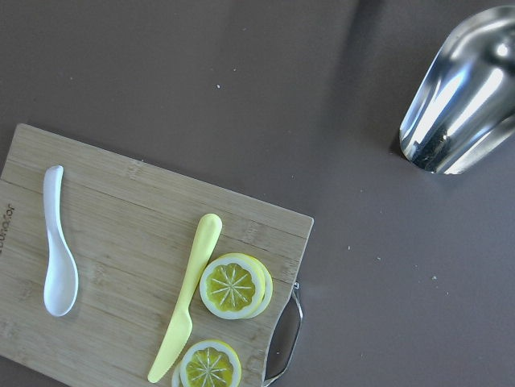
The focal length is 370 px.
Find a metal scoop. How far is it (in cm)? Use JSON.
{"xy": [460, 116], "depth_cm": 32.3}
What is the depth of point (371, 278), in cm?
35.0
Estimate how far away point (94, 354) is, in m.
0.369
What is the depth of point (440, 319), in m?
0.340
